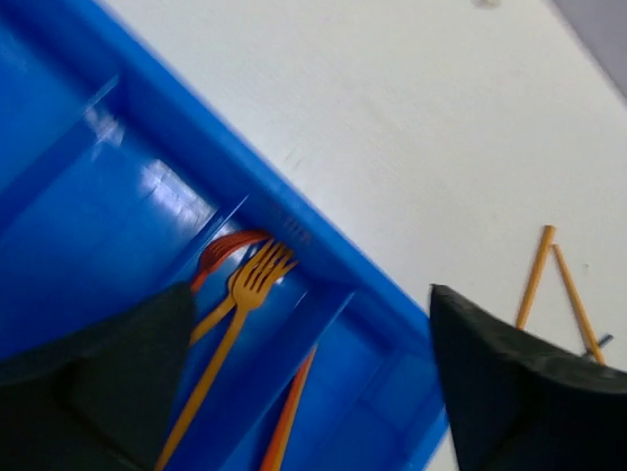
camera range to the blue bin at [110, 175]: 259 mm.
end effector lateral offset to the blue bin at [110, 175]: Left 122 mm.
